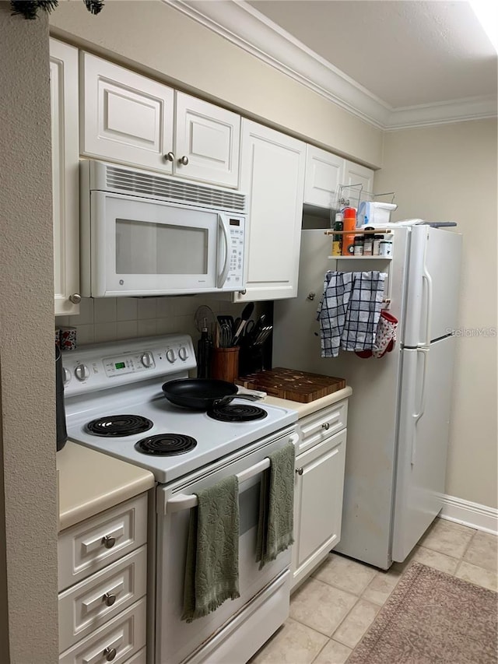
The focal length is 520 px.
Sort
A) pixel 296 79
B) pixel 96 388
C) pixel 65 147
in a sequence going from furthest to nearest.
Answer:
1. pixel 296 79
2. pixel 96 388
3. pixel 65 147

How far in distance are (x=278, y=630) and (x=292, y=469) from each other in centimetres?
78

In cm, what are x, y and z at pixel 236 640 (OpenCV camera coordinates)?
(-5, 111, 188)

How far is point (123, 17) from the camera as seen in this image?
62.4 inches

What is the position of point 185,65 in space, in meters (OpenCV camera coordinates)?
(-0.22, -0.92, 1.80)

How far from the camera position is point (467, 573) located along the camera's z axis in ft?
8.83

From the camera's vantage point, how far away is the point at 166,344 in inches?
88.4

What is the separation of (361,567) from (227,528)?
4.48ft

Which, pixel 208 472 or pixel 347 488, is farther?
pixel 347 488

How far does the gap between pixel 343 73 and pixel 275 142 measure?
540mm

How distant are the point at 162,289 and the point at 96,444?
569mm

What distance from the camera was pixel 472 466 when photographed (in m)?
3.11

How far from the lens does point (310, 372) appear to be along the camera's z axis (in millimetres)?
2738

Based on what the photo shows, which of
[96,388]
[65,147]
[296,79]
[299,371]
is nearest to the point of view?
[65,147]

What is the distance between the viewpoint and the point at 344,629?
2.25 meters

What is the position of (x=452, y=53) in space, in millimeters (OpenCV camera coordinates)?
(877, -1201, 2244)

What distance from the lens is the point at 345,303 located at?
8.01 feet

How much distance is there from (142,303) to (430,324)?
139 centimetres

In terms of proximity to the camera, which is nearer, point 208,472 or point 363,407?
point 208,472

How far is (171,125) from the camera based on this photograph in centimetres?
182

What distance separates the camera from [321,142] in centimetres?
254

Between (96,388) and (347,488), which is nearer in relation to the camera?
(96,388)

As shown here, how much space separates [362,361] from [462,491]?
4.03 ft
